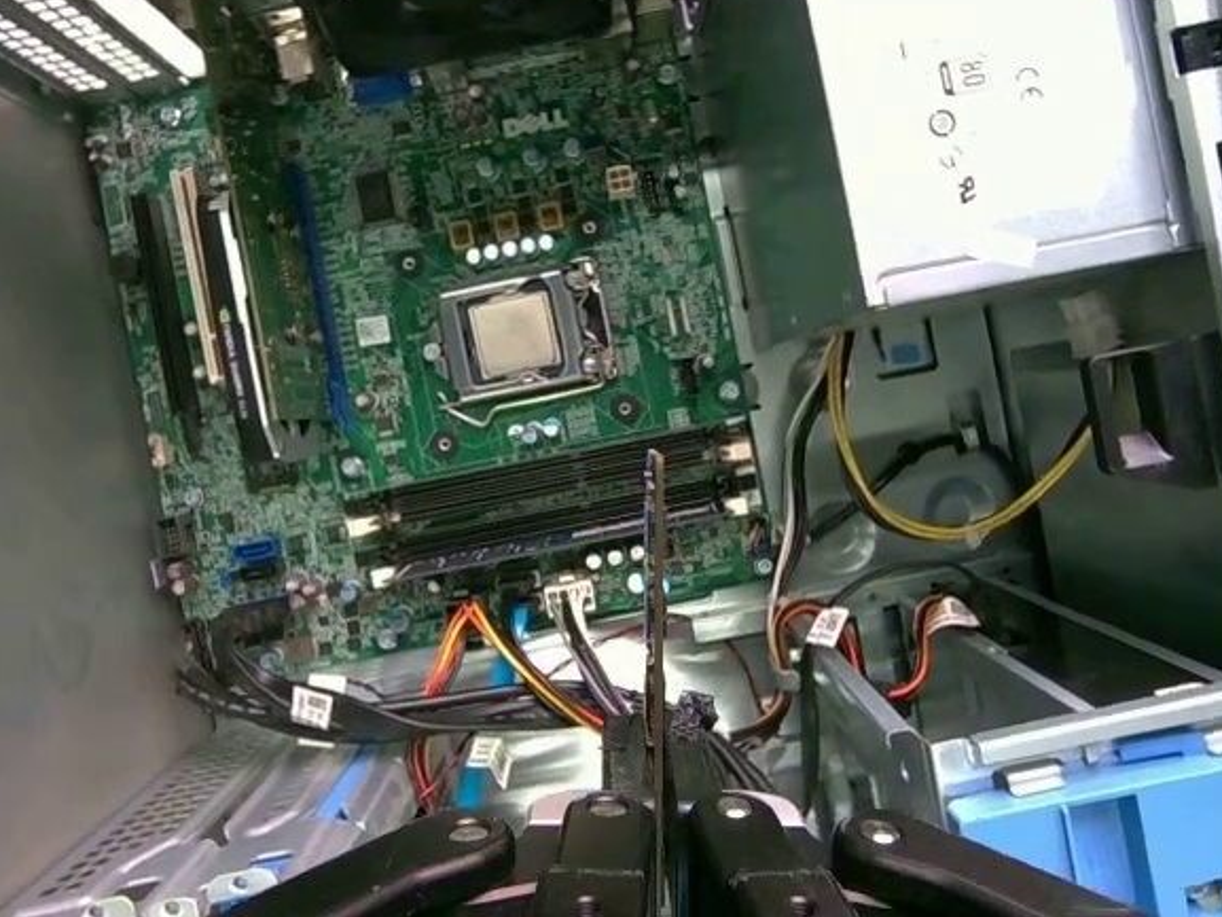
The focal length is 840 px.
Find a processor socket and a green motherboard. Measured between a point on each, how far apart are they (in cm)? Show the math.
Processor socket: at (522, 335), depth ≈ 33.9 cm
Green motherboard: at (426, 306), depth ≈ 34.4 cm
Offset across the image ≈ 4.2 cm
Depth offset = 34.4 − 33.9 = 0.5 cm
Distance = √(offset across the image² + depth offset²) = √(4.2² + 0.5²) = 4.2 cm
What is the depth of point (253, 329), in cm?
27.2
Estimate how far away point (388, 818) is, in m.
0.259
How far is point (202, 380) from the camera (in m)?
0.337
